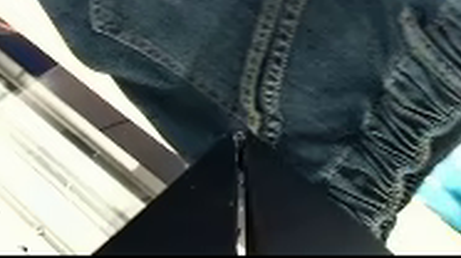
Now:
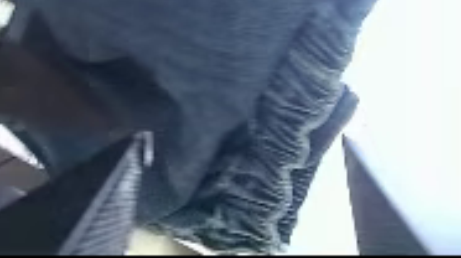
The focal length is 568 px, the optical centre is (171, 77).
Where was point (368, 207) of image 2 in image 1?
on the gripper
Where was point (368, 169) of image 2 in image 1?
on the gripper
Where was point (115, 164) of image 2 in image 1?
on the gripper
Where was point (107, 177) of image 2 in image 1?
on the gripper
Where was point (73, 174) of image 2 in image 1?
on the gripper
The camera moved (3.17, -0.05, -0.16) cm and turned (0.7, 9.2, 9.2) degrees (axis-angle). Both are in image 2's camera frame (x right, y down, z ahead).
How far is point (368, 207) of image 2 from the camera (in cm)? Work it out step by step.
In image 1: it moves with the camera, so can't triangulate
Depth ≈ 13.8 cm
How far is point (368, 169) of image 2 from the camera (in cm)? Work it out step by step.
In image 1: it moves with the camera, so can't triangulate
Depth ≈ 13.7 cm
